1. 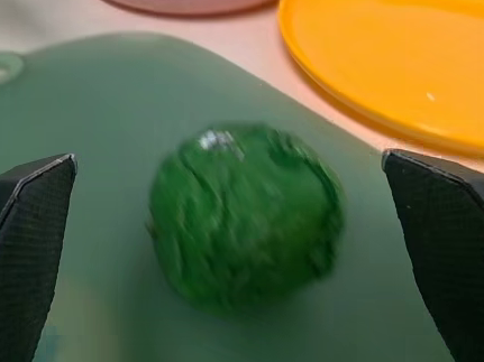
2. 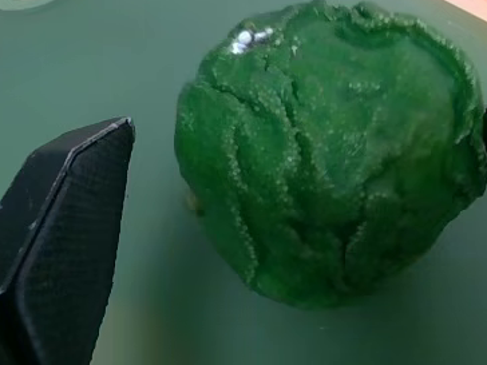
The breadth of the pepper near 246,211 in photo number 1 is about 5.5 cm.
